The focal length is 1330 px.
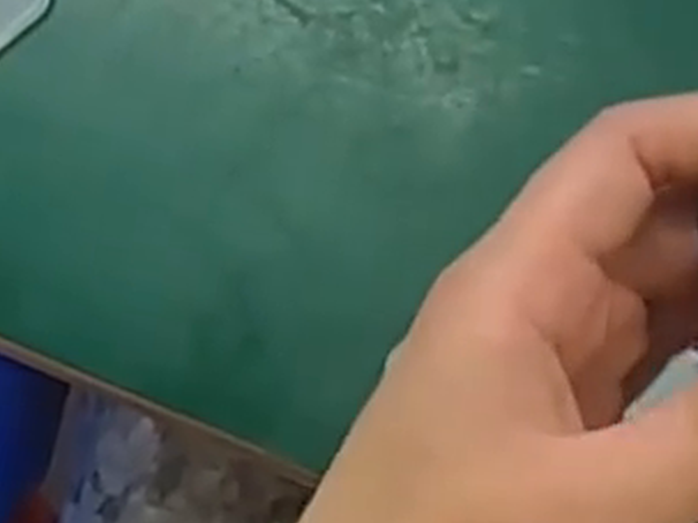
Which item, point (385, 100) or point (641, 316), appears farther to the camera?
point (385, 100)

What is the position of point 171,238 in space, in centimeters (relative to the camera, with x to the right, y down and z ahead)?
(-4.4, -0.6, 33.3)

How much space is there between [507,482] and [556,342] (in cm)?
2.7

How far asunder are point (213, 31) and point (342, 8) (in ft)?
0.112

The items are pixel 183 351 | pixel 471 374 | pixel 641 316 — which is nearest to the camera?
pixel 471 374

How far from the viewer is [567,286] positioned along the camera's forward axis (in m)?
0.223

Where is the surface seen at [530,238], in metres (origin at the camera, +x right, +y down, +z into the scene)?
(0.030, -0.004, 0.221)

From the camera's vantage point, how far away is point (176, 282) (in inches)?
13.03

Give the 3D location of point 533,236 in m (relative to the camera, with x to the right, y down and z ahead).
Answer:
(0.031, -0.004, 0.221)

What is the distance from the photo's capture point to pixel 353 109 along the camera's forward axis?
335 mm

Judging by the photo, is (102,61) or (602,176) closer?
(602,176)

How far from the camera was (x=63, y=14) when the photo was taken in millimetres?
351

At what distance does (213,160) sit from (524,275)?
13.4 cm

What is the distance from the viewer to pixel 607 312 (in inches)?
9.22

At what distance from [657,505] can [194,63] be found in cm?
18.3

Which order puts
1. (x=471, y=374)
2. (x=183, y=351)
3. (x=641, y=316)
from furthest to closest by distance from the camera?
(x=183, y=351) > (x=641, y=316) > (x=471, y=374)

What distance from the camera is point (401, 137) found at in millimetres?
333

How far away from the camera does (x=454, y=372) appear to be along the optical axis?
0.218 meters

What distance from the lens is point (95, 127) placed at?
343mm

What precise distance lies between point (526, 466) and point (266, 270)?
13.0cm

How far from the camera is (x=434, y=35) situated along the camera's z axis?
339 mm

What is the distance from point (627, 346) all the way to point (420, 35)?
124 millimetres
